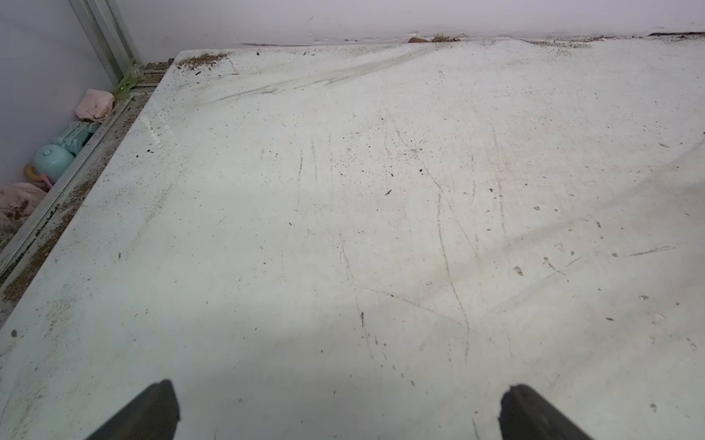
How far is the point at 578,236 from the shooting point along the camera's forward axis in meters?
0.218

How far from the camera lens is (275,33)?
0.388m

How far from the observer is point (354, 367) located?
0.561 ft

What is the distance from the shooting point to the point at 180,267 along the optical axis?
0.682ft

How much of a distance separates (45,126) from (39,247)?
151 millimetres

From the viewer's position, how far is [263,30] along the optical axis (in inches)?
15.17

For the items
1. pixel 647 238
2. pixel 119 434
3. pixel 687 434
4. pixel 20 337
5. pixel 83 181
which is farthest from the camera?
pixel 83 181

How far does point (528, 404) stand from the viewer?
87mm

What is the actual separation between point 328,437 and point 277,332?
0.054m

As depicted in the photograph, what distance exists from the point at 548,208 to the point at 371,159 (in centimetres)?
12.8

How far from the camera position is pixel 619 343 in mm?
177

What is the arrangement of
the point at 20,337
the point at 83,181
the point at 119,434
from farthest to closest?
the point at 83,181
the point at 20,337
the point at 119,434

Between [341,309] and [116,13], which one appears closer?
[341,309]

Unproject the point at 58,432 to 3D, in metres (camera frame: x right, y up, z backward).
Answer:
(-0.136, -0.092, -0.154)

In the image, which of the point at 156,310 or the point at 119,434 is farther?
the point at 156,310

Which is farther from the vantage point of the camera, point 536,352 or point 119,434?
point 536,352

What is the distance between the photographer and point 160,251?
0.215m

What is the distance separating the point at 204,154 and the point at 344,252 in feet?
0.485

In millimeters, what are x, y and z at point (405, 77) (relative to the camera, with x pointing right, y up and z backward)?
(52, 134, -338)

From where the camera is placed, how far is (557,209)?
0.231 m

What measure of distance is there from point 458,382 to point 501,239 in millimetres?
91

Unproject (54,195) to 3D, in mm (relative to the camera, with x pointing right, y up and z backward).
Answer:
(-243, 19, -267)

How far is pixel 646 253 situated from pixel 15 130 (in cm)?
48.8
